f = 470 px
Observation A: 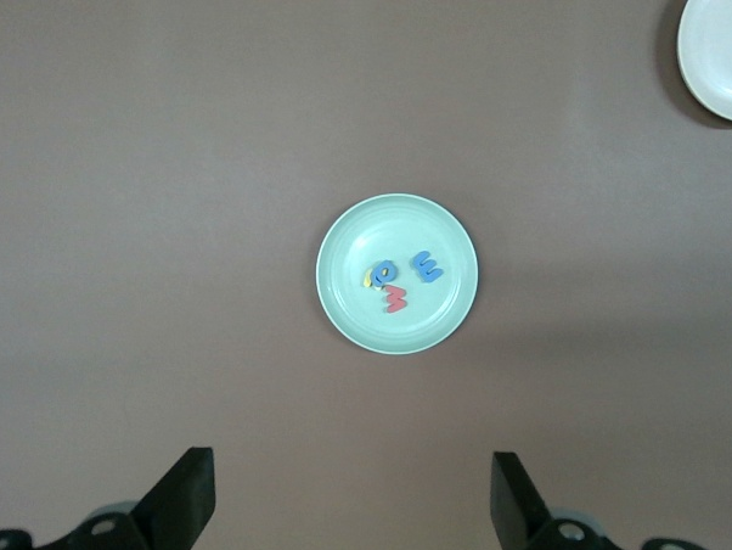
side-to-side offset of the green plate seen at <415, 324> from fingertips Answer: 5.1 cm right or so.
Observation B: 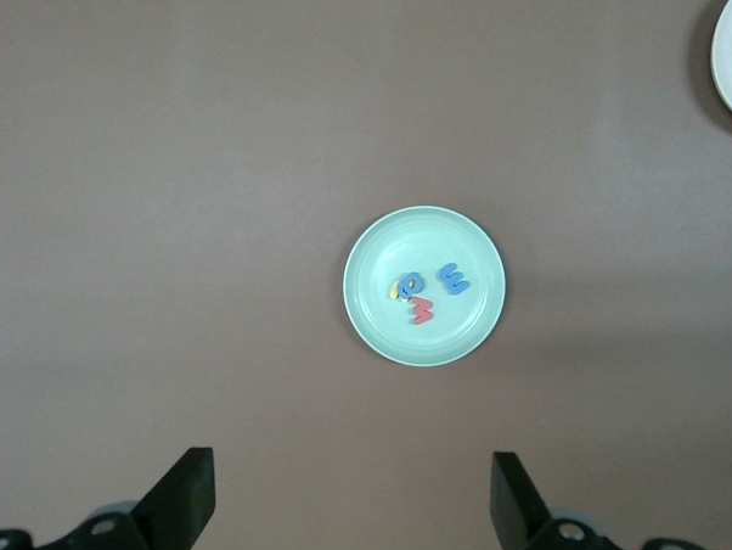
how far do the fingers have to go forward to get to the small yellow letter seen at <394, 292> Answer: Approximately 44.3 cm.
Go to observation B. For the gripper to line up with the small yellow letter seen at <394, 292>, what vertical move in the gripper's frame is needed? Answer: 2.9 cm up.
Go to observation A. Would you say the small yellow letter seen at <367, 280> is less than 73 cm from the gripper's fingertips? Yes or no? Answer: Yes
